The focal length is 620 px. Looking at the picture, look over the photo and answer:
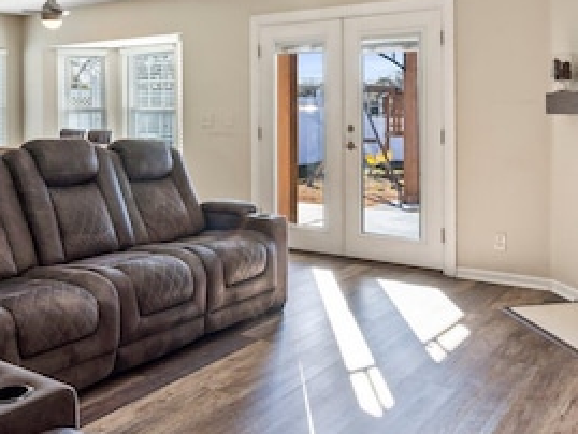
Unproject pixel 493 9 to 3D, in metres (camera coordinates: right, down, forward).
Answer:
(1.44, -1.46, 4.19)

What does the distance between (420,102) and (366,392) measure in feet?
8.22

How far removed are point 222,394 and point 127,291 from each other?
0.64 metres

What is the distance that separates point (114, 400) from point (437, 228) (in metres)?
2.71

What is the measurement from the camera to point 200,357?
3248 mm

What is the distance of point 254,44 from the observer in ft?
17.5

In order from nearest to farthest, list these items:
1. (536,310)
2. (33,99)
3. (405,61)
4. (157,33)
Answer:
(536,310), (405,61), (157,33), (33,99)

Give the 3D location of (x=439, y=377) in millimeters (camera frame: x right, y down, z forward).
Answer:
(691, 712, 2953)

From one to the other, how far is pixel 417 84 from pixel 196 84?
2.20 metres

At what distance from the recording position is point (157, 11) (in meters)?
5.94

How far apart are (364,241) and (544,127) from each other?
165 cm

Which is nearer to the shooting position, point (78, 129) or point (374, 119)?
point (374, 119)

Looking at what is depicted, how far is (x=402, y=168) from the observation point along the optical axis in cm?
479

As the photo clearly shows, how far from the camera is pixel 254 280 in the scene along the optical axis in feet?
12.1

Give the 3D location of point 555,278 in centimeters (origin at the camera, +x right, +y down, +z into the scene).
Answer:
(178, 39, 420)

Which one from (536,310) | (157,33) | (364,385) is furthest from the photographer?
(157,33)

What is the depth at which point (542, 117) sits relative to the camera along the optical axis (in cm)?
413

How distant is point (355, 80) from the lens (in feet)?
15.9

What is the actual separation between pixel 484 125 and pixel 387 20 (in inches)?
43.6

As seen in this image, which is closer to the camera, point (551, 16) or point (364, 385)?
point (364, 385)

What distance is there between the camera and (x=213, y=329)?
347 centimetres

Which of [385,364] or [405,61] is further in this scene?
[405,61]

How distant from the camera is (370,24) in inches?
186
